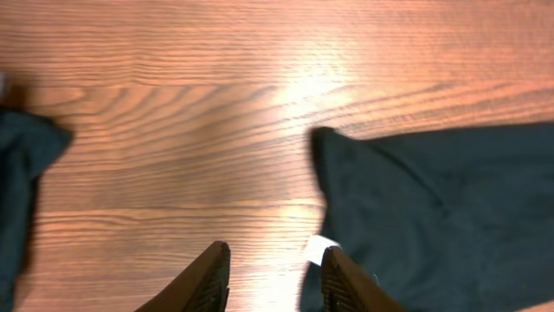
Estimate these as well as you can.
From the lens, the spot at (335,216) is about 300 mm away.
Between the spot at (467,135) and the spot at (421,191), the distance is 79 mm.
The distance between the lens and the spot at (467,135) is 304 mm.
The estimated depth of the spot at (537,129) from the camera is 310 mm.
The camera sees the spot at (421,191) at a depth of 304 mm.
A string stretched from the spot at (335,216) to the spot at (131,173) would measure 216 mm.
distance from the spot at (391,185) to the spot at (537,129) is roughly 179 mm
